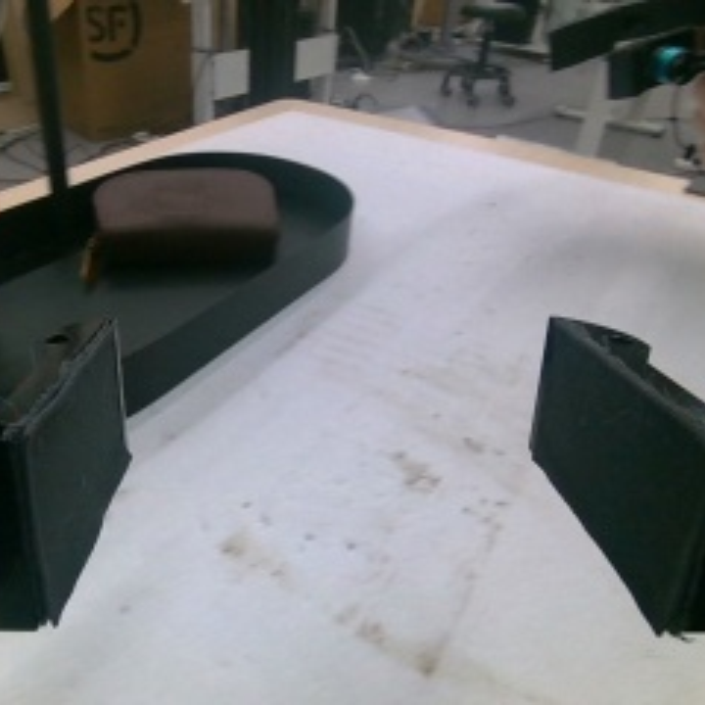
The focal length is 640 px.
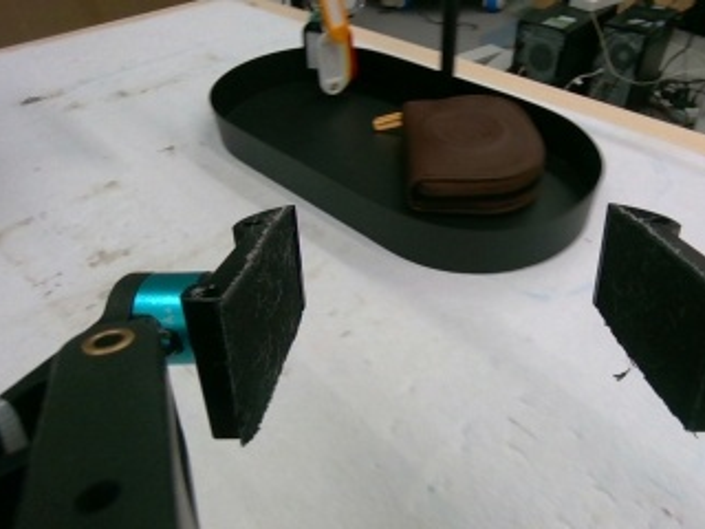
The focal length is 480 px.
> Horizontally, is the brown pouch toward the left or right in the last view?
right
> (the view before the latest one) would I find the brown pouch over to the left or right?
left
